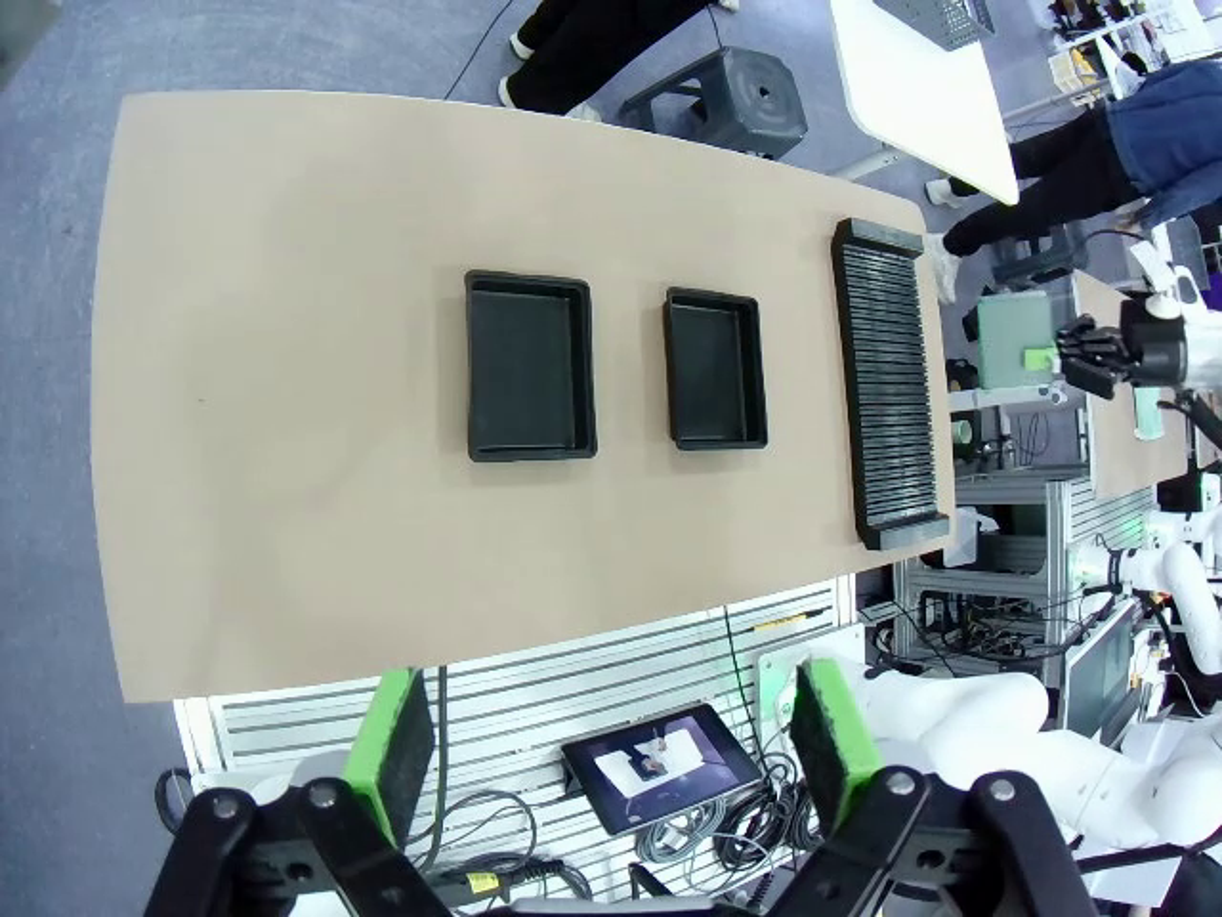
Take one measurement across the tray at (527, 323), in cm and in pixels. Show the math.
Physical size ~ 12.8 cm
Edge pixels: (471, 367), (591, 365)
Size in pixels = sqrt((591 - 471)**2 + (367 - 365)**2) = 120 px
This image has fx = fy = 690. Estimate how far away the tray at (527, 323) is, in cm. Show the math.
Depth = focal length * physical size / size in pixels = 690 * 12.8 / 120 = 73.6 cm
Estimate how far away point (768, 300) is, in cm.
88.2
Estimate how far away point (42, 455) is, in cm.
108.9
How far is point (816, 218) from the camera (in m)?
0.94
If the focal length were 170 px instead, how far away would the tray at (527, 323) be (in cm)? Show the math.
Depth = focal length * physical size / size in pixels = 170 * 12.8 / 120 = 18.1 cm
